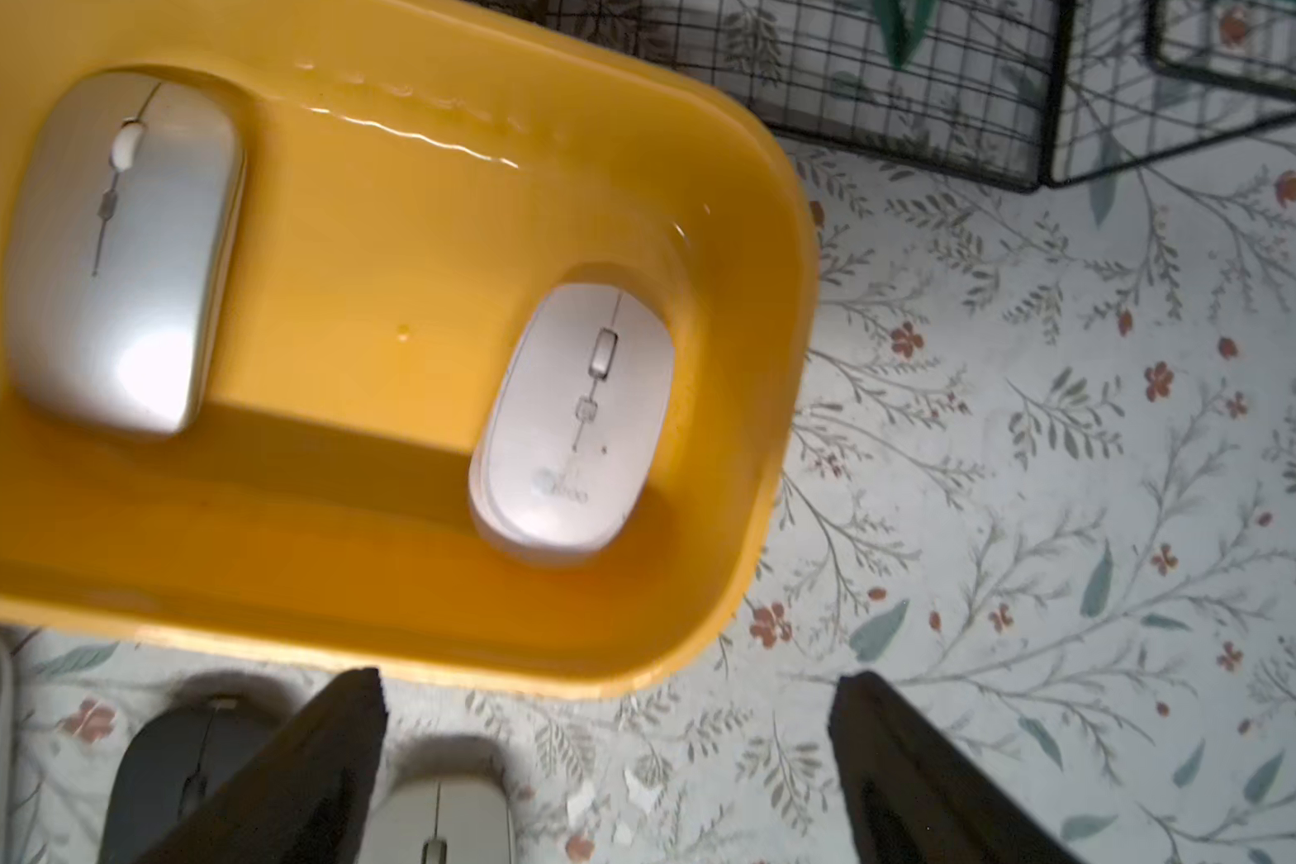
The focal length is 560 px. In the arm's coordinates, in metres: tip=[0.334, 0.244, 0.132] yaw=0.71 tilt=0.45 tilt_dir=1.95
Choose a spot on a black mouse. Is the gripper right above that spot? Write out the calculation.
Black mouse: pixel (199, 742)
Where the gripper would land: (574, 526)
Gap right in the image ≈ -0.131 m
Gap up in the image ≈ -0.072 m
Image right, in the arm's axes = (cos(yaw), sin(yaw)) = (cos(0.71), sin(0.71)) = (0.758, 0.652)
Image up, in the arm's axes = (-sin(yaw), cos(yaw)) = (-0.652, 0.758)
Move = gap right * image right + gap up * image up = -0.131 * (0.758, 0.652) + (-0.072) * (-0.652, 0.758) = (-0.052, -0.140) m
Goal = tip + move = (0.334, 0.244) + (-0.052, -0.140) = (0.282, 0.104) m
Distance to move = sqrt((-0.052)^2 + (-0.140)^2) = 0.149 m
Lined up (within 0.02 m)? 0.149 >= 0.02, so no
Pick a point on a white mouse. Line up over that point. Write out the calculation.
White mouse: pixel (562, 457)
Where the gripper would land: (574, 526)
Gap right in the image ≈ -0.005 m
Gap up in the image ≈ 0.022 m
Image right, in the arm's axes = (cos(yaw), sin(yaw)) = (cos(0.71), sin(0.71)) = (0.758, 0.652)
Image up, in the arm's axes = (-sin(yaw), cos(yaw)) = (-0.652, 0.758)
Move = gap right * image right + gap up * image up = -0.005 * (0.758, 0.652) + 0.022 * (-0.652, 0.758) = (-0.018, 0.013) m
Goal = tip + move = (0.334, 0.244) + (-0.018, 0.013) = (0.316, 0.257) m
Distance to move = sqrt((-0.018)^2 + 0.013^2) = 0.022 m
Already lined up (within 0.02 m)? 0.022 >= 0.02, so no
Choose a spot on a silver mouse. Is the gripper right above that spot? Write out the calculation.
Silver mouse: pixel (116, 260)
Where the gripper would land: (574, 526)
Gap right in the image ≈ -0.139 m
Gap up in the image ≈ 0.082 m
Image right, in the arm's axes = (cos(yaw), sin(yaw)) = (cos(0.71), sin(0.71)) = (0.758, 0.652)
Image up, in the arm's axes = (-sin(yaw), cos(yaw)) = (-0.652, 0.758)
Move = gap right * image right + gap up * image up = -0.139 * (0.758, 0.652) + 0.082 * (-0.652, 0.758) = (-0.159, -0.028) m
Goal = tip + move = (0.334, 0.244) + (-0.159, -0.028) = (0.175, 0.216) m
Distance to move = sqrt((-0.159)^2 + (-0.028)^2) = 0.161 m
Lined up (within 0.02 m)? 0.161 >= 0.02, so no
